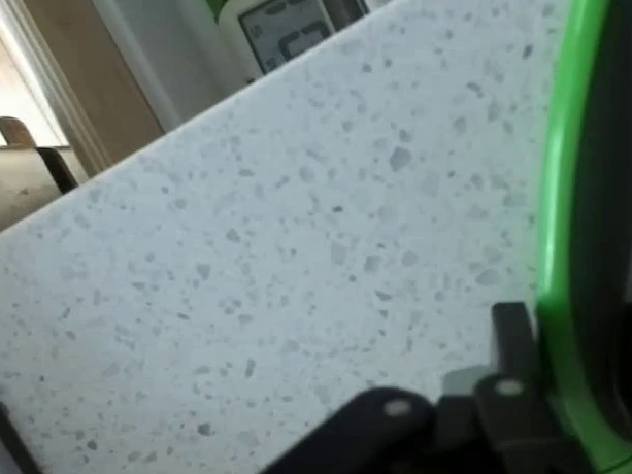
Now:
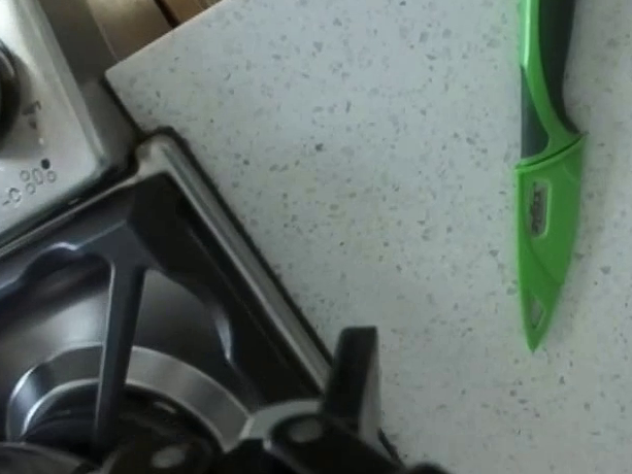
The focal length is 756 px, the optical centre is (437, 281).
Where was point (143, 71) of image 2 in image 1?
out of view
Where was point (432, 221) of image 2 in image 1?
out of view
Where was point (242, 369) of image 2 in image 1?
out of view
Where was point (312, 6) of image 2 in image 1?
[194, 210]
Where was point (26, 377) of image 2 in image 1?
out of view
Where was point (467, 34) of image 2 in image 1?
[445, 261]
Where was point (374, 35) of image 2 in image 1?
[292, 258]
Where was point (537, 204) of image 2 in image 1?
out of view
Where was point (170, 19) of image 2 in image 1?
hidden
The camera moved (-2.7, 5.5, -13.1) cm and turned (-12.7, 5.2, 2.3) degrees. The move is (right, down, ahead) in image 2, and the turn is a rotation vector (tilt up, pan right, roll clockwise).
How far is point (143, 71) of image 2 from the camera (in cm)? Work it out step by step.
Same point in image 1: out of view, so can't triangulate
Estimated depth ≈ 31.7 cm
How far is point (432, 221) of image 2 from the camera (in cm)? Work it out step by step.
Same point in image 1: out of view, so can't triangulate
Estimated depth ≈ 33.7 cm
